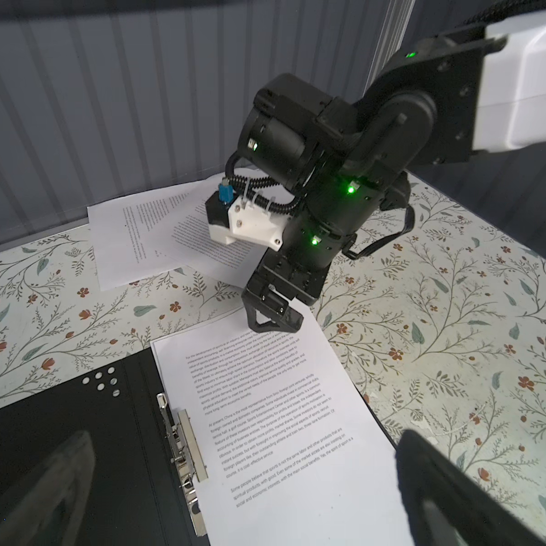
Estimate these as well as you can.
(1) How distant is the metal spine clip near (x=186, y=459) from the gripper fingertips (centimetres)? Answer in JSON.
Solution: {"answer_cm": 27.4}
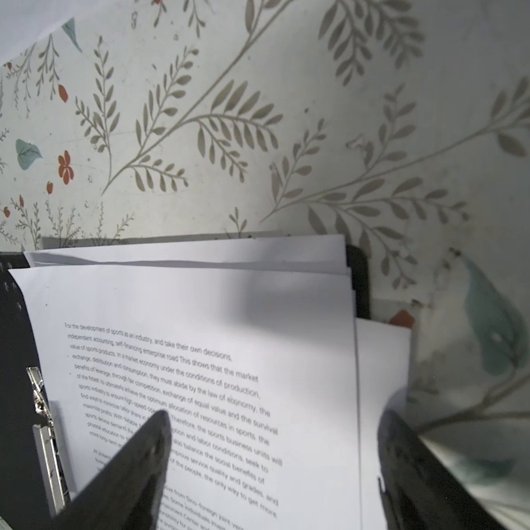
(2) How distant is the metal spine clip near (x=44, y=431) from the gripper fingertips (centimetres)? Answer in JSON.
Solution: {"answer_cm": 18.6}
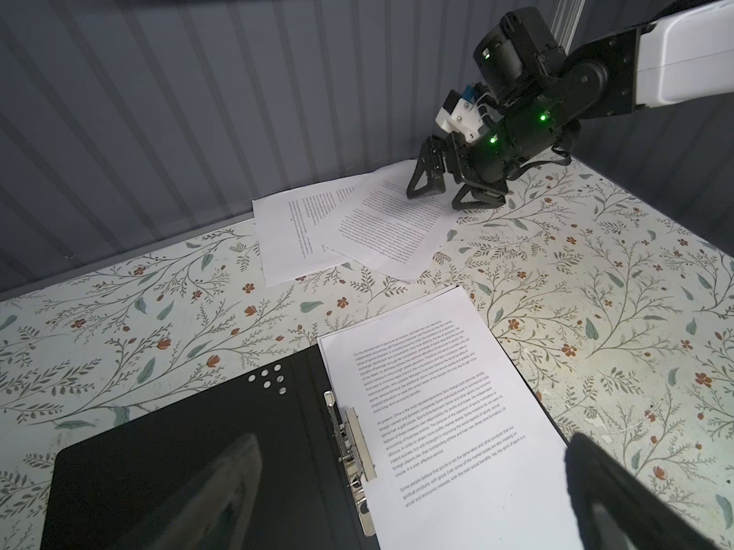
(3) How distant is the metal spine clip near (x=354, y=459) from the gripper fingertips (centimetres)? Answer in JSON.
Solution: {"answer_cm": 26.5}
